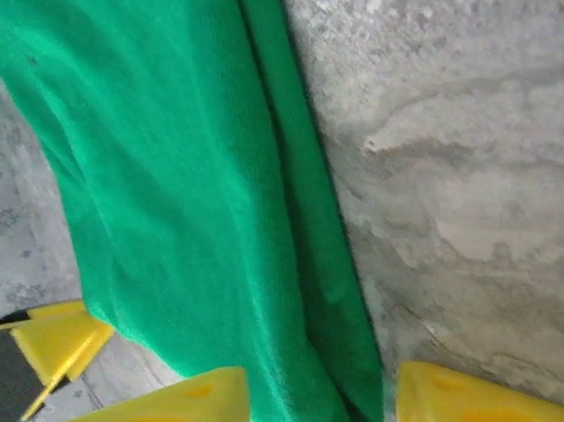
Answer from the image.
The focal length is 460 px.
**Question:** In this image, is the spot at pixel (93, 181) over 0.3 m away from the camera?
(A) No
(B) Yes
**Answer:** A

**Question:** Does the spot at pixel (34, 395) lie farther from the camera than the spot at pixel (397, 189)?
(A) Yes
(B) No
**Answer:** A

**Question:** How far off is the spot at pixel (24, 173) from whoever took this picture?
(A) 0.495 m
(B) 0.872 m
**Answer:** A

